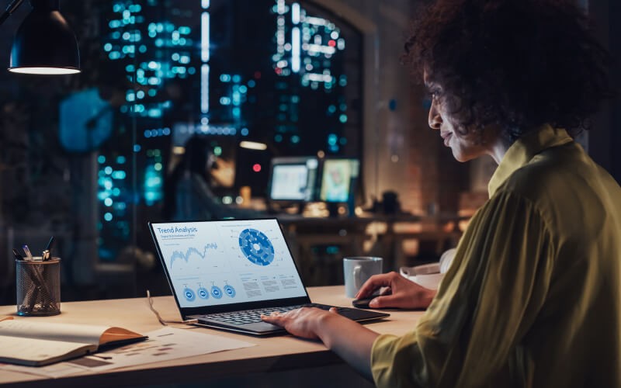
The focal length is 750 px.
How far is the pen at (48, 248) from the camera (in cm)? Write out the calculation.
Edges: (51, 236), (47, 260)
True size parallel to the image plane ~ 5.4 cm
Apparent size = sqrt((51 - 47)**2 + (260 - 236)**2) = 24 px
Distance = focal length * true size / apparent size = 750 * 5.4 / 24 = 168.8 cm
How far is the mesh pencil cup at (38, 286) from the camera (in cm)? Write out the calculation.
Edges: (38, 256), (38, 316)
True size parallel to the image plane ~ 13.2 cm
Apparent size = 316 - 256 = 60 px
Distance = focal length * true size / apparent size = 750 * 13.2 / 60 = 165.0 cm
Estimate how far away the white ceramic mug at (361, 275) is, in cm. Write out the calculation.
Edges: (354, 256), (354, 298)
True size parallel to the image plane ~ 10.6 cm
Apparent size = 298 - 256 = 42 px
Distance = focal length * true size / apparent size = 750 * 10.6 / 42 = 189.3 cm
